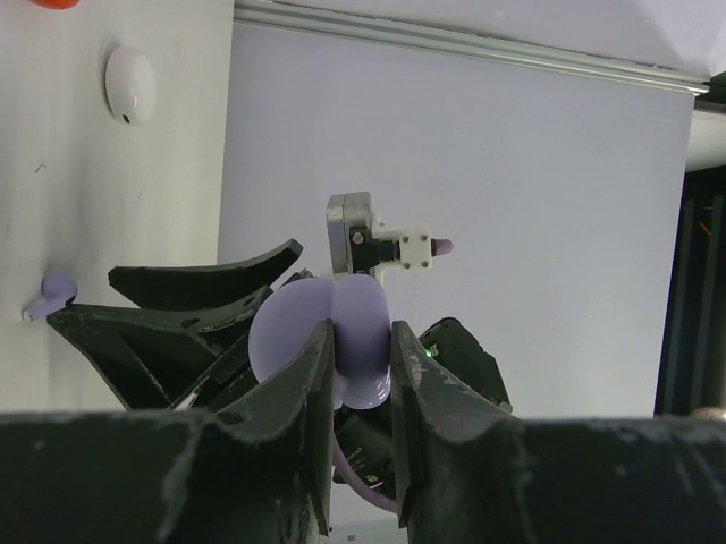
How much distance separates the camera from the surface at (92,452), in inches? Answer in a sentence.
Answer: The z-distance from the camera to the surface at (92,452) is 1.3 in.
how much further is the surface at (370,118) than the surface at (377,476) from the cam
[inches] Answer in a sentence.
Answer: Measured from the camera, the surface at (370,118) sits behind the surface at (377,476) by 20.6 in.
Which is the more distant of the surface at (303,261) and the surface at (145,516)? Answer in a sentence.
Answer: Out of the surface at (303,261) and the surface at (145,516), the one further from the camera is the surface at (303,261).
